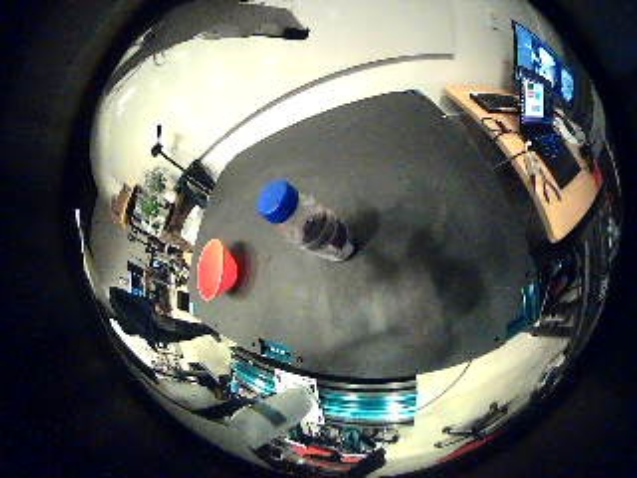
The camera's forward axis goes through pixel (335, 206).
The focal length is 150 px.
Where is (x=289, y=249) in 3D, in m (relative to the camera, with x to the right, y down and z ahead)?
(-0.134, 0.128, 0.331)

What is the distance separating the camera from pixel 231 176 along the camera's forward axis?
691 mm

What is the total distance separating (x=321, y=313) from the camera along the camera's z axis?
9.17 inches

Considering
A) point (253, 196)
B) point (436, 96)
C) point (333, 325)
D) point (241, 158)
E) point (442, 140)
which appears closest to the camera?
point (333, 325)

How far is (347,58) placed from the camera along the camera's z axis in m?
0.512

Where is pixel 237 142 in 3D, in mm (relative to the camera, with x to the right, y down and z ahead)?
(-688, -338, 794)

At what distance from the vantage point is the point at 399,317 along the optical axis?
7.65 inches

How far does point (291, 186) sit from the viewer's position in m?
0.143

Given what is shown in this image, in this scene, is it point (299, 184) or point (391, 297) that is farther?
point (299, 184)

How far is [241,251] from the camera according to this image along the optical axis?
0.378 m

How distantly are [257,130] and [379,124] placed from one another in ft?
2.285

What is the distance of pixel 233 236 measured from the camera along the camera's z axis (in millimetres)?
430

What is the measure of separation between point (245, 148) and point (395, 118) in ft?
2.947

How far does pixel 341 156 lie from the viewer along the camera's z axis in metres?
0.452

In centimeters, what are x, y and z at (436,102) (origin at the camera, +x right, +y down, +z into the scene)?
(48.2, -49.5, 64.4)

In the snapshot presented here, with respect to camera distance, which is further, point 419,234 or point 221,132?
point 221,132

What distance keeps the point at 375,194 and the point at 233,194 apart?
0.618 meters

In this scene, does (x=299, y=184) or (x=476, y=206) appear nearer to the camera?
(x=476, y=206)

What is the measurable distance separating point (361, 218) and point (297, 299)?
0.715 feet

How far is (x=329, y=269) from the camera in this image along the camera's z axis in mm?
275

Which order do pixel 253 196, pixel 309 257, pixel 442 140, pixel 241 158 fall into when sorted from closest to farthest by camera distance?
pixel 309 257, pixel 442 140, pixel 253 196, pixel 241 158

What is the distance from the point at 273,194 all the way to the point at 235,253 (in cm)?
41.3

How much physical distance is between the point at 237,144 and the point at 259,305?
3.064ft
